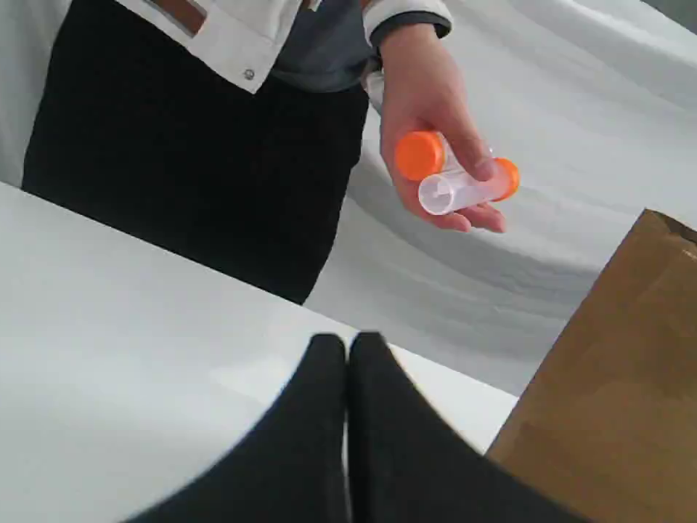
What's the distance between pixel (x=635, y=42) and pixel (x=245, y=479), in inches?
roughly 43.8 inches

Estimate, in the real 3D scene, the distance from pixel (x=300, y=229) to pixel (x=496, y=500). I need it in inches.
roughly 30.7 inches

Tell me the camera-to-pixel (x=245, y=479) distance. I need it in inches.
roughly 2.7 inches

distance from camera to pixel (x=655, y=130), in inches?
roughly 44.0 inches

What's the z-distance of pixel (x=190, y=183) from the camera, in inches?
roughly 29.7 inches

